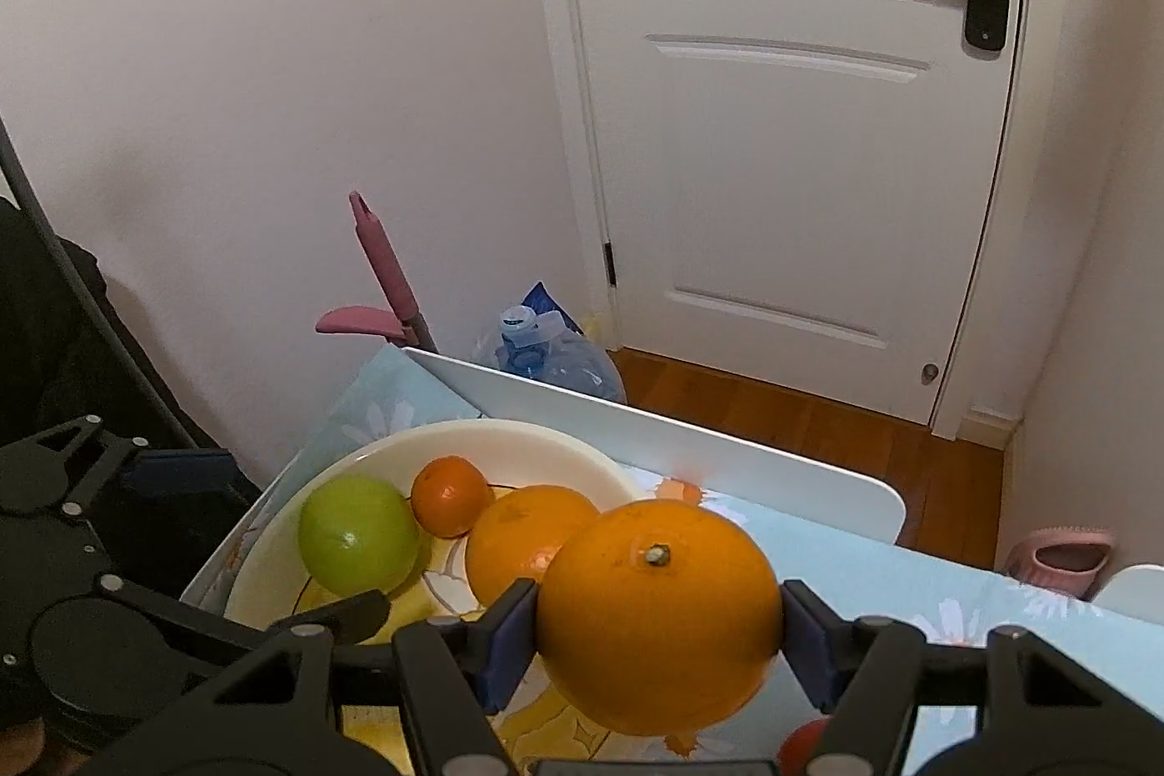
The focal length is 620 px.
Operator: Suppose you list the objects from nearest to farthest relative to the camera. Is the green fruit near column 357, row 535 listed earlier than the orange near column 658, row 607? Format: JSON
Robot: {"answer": "no"}
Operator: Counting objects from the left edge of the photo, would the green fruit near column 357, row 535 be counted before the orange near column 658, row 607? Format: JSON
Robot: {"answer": "yes"}
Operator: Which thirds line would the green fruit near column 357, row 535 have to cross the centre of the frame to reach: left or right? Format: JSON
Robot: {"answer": "right"}
